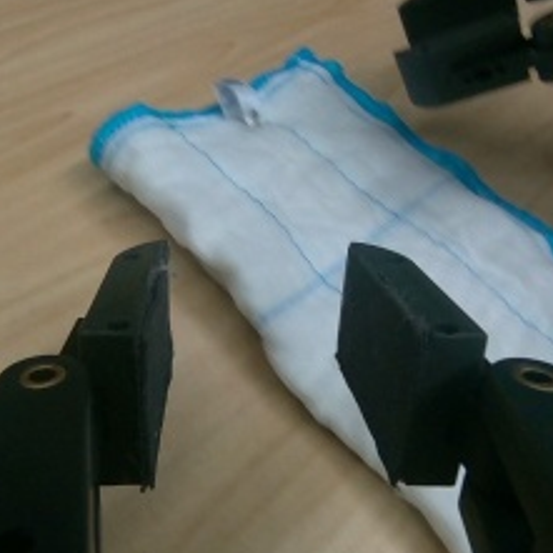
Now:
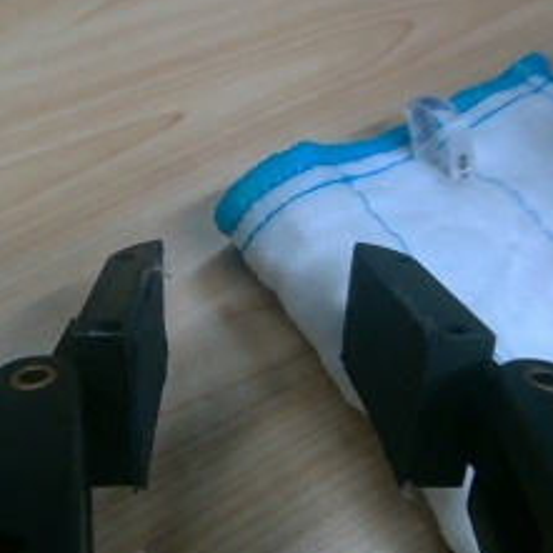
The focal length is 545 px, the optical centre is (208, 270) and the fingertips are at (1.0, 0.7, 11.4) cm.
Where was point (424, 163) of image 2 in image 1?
[232, 121]
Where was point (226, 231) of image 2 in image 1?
[99, 168]
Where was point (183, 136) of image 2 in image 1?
[73, 125]
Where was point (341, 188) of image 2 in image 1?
[169, 132]
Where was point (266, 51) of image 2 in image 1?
[128, 69]
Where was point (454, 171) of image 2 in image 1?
[248, 120]
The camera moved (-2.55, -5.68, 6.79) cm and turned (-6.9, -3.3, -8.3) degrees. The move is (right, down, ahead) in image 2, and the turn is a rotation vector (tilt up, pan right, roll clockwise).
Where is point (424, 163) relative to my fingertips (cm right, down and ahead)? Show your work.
In image 1: (232, 121)
Lens distortion: small
Corrected for the turn = (232, 121) rotated by (6.9, 3.3, 8.3) degrees = (292, 55)
Parallax in x = 292 - 424 = -132 px
Pixels from centre = 292 - 208 = 84 px
Depth = (focal length · move right - pixels from centre · move ahead) / parallax = (545 · (-2.55) - 84 · 6.79) / (-132) = (-1389.75 - 570.36) / (-132) = -1960.11 / (-132) = 14.8 cm
Right of the camera = (x - centre x) · depth / focal length = (424 - 208) · 14.8 / 545 = 5.9 cm
Down from the camera = (y - centre y) · depth / focal length = (163 - 270) · 14.8 / 545 = -2.9 cm
From the fingertips = (right, down, depth) - fingertips = (5.9, -2.9, 14.8) - (1.0, 0.7, 11.4) = (4.9, -3.6, 3.4) cm
Is that point where the fingertips would close? no
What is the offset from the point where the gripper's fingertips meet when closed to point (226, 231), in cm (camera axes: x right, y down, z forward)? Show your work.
In image 1: (99, 168)
Lens distortion: small
Corrected for the turn = (99, 168) rotated by (6.9, 3.3, 8.3) degrees = (149, 87)
Parallax in y = 87 - 231 = -144 px
Pixels from centre = 87 - 270 = -183 px
Depth = (focal length · move down - pixels from centre · move ahead) / parallax = (545 · (-5.68) - (-183) · 6.79) / (-144) = (-3095.6 - (-1242.57)) / (-144) = -1853.03 / (-144) = 12.9 cm
Right of the camera = (x - centre x) · depth / focal length = (226 - 208) · 12.9 / 545 = 0.4 cm
Down from the camera = (y - centre y) · depth / focal length = (231 - 270) · 12.9 / 545 = -0.9 cm
From the fingertips = (right, down, depth) - fingertips = (0.4, -0.9, 12.9) - (1.0, 0.7, 11.4) = (-0.6, -1.6, 1.5) cm
Is that point where the fingertips would close? no
